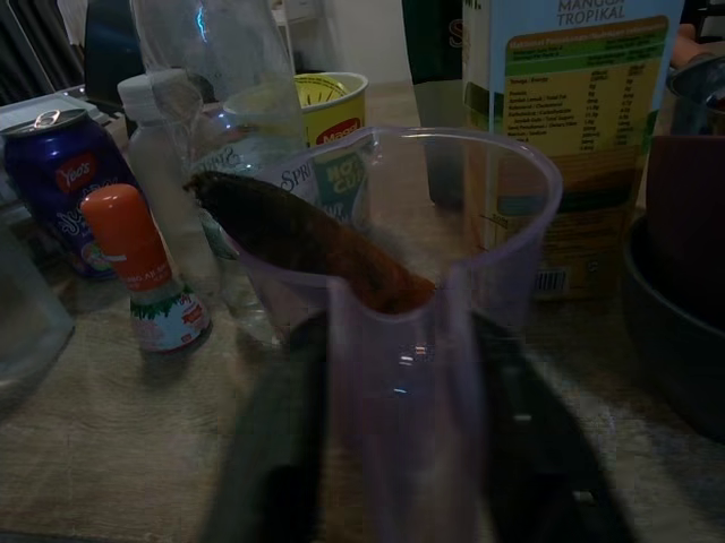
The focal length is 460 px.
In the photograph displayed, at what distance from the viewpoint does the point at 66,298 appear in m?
0.32

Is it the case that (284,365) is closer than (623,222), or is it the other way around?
(284,365)

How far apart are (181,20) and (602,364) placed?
0.770ft

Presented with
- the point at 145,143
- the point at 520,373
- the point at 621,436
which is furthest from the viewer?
the point at 145,143

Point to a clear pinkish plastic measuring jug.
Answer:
[397,259]

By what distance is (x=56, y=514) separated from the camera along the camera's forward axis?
18.8 centimetres

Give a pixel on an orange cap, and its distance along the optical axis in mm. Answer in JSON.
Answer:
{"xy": [142, 266], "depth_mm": 238}

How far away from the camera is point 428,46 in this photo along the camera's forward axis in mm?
312

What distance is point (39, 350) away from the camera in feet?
0.87

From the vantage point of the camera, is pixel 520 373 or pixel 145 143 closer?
pixel 520 373

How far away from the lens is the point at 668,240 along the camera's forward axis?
0.498ft

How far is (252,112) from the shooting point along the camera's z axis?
199 mm

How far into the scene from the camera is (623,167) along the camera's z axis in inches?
8.17

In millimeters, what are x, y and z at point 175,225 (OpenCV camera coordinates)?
(-115, -27, 275)

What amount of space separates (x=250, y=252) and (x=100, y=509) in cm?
14.7

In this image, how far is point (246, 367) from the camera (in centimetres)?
24.4

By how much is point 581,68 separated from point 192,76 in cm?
16.1

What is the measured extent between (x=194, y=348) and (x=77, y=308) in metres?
0.11

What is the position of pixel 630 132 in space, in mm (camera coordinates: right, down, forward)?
(116, -60, 199)
